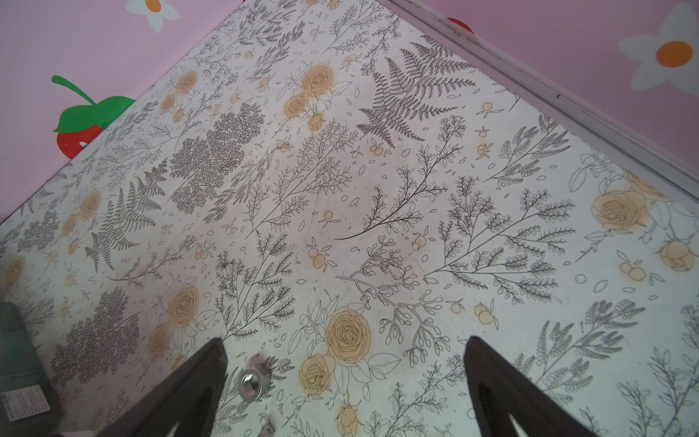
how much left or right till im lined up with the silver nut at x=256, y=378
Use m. 0.080 metres to the left
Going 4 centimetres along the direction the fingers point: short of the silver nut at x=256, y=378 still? Yes
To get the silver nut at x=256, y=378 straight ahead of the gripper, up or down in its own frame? Down
